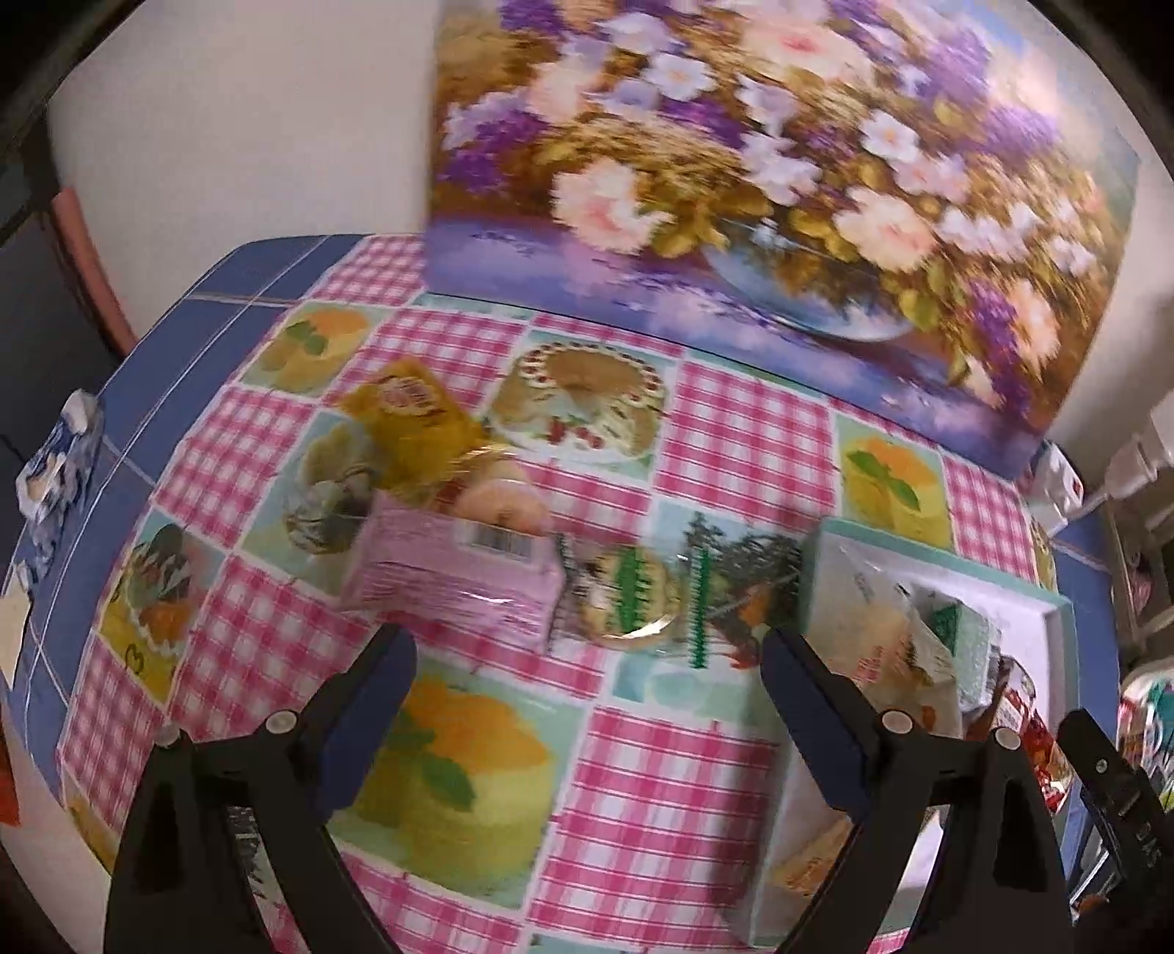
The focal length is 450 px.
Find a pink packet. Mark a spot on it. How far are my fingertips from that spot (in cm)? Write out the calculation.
Where the fingertips would meet: at (584, 621), depth ≈ 13.1 cm
Pink packet: at (478, 577), depth ≈ 19.4 cm
Ahead = object depth - fingertip depth = 19.4 - 13.1 = 6.3 cm
Right of the fingertips ≈ -4.7 cm
Down from the fingertips ≈ -0.2 cm
Total distance = sqrt(ahead^2 + right^2 + down^2) = sqrt(6.3^2 + (-4.7)^2 + (-0.2)^2) = 7.9 cm
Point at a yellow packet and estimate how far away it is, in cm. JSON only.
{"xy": [422, 432], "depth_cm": 22.9}
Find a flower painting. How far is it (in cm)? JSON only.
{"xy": [878, 203], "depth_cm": 20.9}
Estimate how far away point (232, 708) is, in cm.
18.1
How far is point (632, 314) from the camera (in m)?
0.331
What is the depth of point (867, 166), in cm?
19.4
